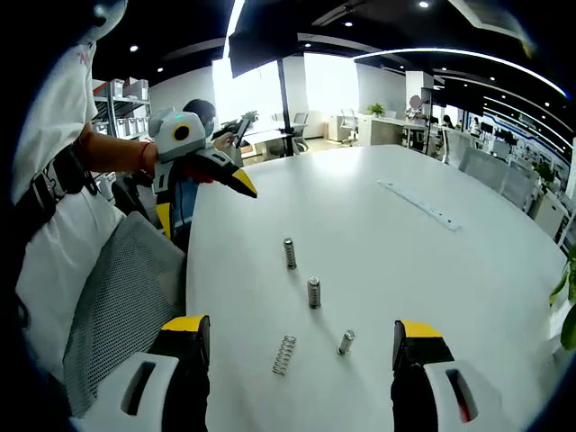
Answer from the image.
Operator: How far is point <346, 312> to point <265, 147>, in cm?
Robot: 291.2cm.
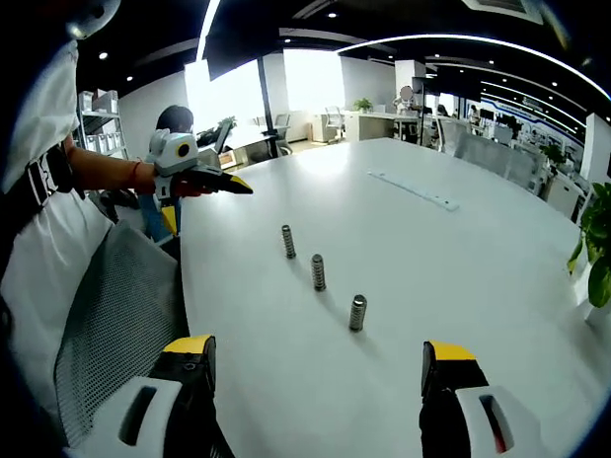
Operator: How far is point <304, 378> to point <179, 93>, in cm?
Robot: 468.2cm.
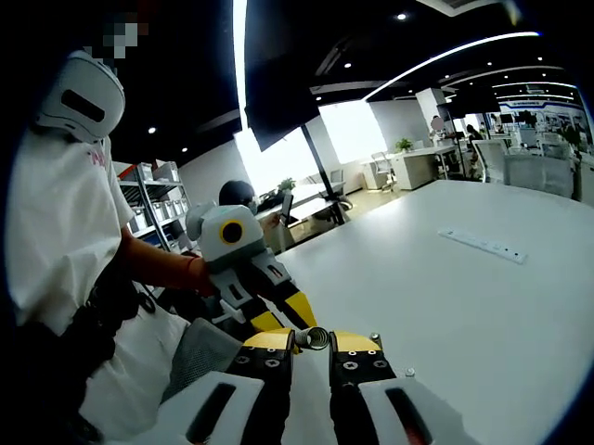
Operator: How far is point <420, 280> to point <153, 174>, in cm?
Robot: 339.7cm.
